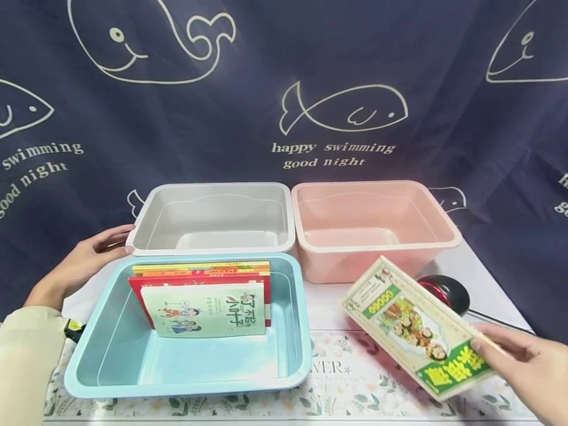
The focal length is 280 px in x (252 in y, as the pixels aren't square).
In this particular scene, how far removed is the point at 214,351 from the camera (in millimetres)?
531

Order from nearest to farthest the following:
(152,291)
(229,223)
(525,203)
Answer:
(152,291)
(525,203)
(229,223)

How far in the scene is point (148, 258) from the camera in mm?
495

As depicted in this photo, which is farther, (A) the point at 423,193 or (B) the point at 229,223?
(B) the point at 229,223

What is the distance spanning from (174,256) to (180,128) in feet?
0.889

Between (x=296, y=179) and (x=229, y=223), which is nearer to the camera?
(x=296, y=179)

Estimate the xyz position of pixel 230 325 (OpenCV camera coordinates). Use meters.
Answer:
(-0.102, 0.239, 0.529)

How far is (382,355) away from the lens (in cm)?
53.5

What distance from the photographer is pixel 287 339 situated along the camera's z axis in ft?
1.777

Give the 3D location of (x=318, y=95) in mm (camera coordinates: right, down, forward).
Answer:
(60, -225, 479)

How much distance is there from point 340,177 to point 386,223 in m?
0.199

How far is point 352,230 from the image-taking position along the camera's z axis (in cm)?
75.5

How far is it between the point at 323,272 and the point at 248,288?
0.180 m

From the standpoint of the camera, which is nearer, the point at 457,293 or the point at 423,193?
the point at 457,293

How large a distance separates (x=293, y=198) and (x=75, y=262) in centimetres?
42.0

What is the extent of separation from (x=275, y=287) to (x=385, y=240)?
350 mm

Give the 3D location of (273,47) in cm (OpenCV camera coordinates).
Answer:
(-1.5, -27.5, 41.5)

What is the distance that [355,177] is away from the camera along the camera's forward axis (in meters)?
0.654

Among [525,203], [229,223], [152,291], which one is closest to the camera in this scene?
[152,291]

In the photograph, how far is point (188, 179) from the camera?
24.84 inches

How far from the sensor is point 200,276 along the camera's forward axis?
47.5 centimetres

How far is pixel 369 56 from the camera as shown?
0.428 meters

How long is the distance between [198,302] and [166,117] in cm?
38.0
